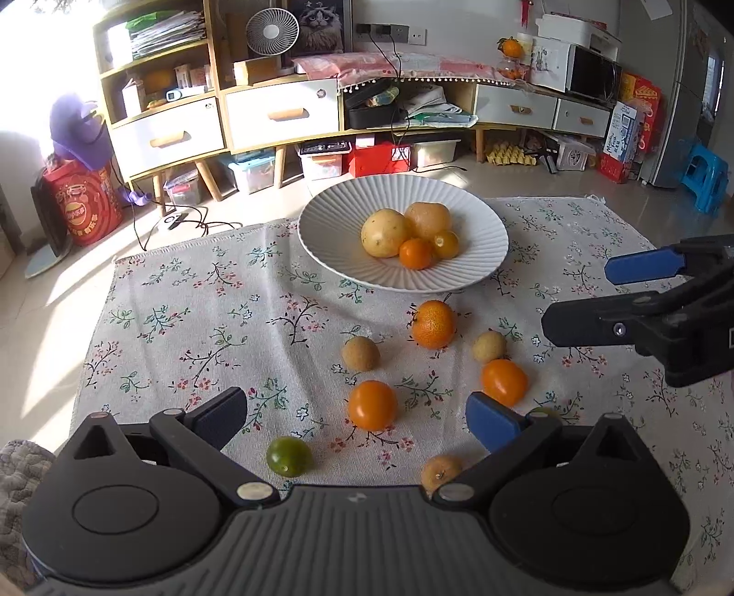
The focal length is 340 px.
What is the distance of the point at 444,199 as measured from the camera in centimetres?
37.7

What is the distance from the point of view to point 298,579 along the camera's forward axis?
0.04 metres

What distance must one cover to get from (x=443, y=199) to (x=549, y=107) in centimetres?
132.1

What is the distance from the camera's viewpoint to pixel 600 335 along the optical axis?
103mm

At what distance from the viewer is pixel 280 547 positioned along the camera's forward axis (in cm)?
4.5

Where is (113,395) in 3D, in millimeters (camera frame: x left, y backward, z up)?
(202, -226, -68)

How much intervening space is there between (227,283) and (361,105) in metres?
0.96

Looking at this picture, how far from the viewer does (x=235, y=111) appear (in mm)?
879

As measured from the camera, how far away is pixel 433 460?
0.613ft

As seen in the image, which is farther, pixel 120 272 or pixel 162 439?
pixel 120 272

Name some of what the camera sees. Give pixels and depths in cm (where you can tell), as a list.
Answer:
- grey blanket (18, 477)
- mandarin (434, 324): 24.9 cm
- white ribbed plate (320, 239): 32.3 cm
- floral cloth (192, 330): 27.7 cm
- tan fruit (440, 472): 17.9 cm
- drawer cabinet (285, 114): 94.4 cm

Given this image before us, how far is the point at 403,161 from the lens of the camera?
47.49 inches

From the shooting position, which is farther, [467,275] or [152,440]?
[467,275]

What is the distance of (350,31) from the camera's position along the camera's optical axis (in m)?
0.97

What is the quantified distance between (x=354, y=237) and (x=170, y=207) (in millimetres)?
1057

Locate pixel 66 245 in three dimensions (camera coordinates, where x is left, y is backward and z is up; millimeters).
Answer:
(1114, -941, 263)

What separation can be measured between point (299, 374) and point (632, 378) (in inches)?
11.58

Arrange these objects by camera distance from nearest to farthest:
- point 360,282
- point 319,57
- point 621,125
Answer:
point 360,282 < point 319,57 < point 621,125
